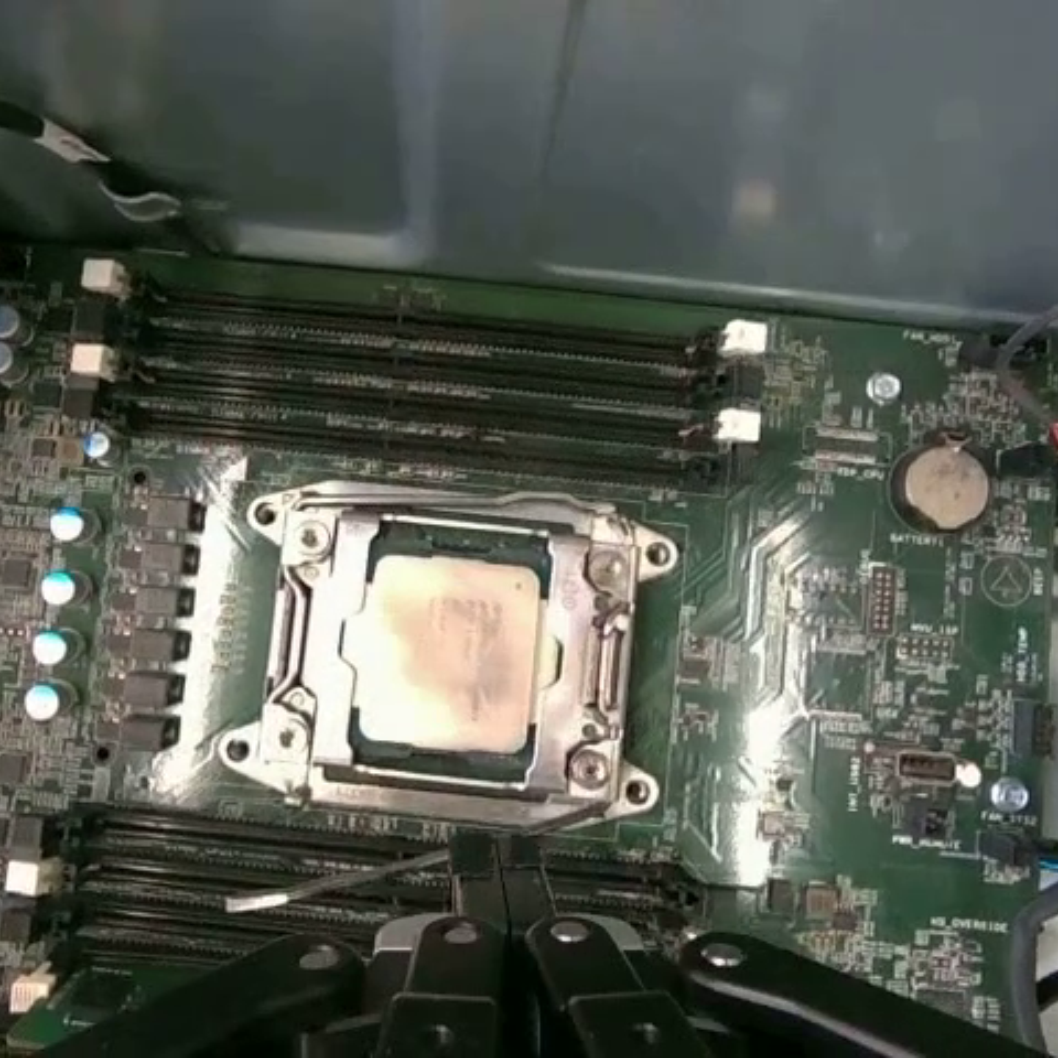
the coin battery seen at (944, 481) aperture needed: 2.4 centimetres
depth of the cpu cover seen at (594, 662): 20.1 centimetres
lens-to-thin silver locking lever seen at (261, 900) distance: 19.6 centimetres
